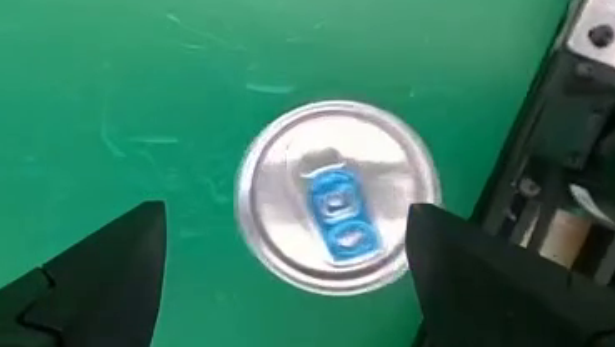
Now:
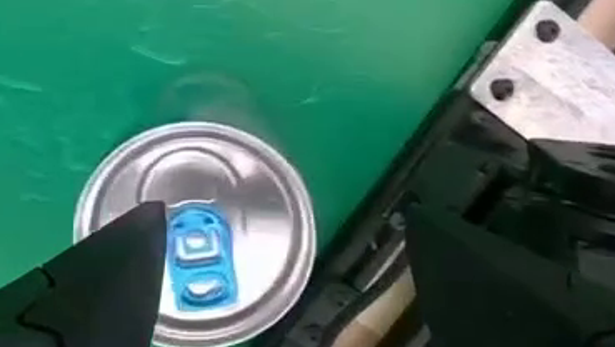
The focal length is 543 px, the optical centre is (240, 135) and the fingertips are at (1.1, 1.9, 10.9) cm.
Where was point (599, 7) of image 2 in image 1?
out of view
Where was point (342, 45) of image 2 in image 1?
[427, 44]
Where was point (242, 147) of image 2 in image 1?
[354, 116]
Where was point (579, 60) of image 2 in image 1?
out of view
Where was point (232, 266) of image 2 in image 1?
[366, 220]
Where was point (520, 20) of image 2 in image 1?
out of view
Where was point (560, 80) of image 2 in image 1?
out of view
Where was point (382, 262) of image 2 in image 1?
[527, 227]
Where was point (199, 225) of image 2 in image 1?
[335, 186]
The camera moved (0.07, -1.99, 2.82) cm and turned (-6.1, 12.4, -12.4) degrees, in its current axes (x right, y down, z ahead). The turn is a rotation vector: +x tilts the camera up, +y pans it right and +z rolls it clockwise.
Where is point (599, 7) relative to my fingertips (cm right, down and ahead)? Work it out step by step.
Same point in image 1: out of view, so can't triangulate
Depth ≈ 23.7 cm
Right of the camera ≈ 15.9 cm
Down from the camera ≈ -5.7 cm
Offset = (right, down, depth) - fingertips = (15.9, -5.7, 23.7) - (1.1, 1.9, 10.9) = (14.8, -7.6, 12.8) cm
If I closed now, would that point be between the fingertips? no
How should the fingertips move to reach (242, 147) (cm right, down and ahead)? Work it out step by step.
Same point in image 1: (354, 116)
Lens distortion: small
With the camera's turn undone = (354, 116) rotated by (6.1, -12.4, 12.4) degrees = (244, 71)
Disparity in y = 71 - 147 = -76 px
Pixels from centre = 71 - 135 = -64 px
Depth = (focal length × move down - pixels from centre × move ahead) / disparity = (543 × (-1.99) - (-64) × 2.82) / (-76) = (-1080.57 - (-180.48)) / (-76) = -900.09 / (-76) = 11.8 cm
Right of the camera = (x - centre x) × depth / focal length = (242 - 240) × 11.8 / 543 = 0.0 cm
Down from the camera = (y - centre y) × depth / focal length = (147 - 135) × 11.8 / 543 = 0.3 cm
Offset = (right, down, depth) - fingertips = (0.0, 0.3, 11.8) - (1.1, 1.9, 10.9) = (-1.1, -1.6, 0.9) cm
If I closed now, would that point be between the fingertips? maybe
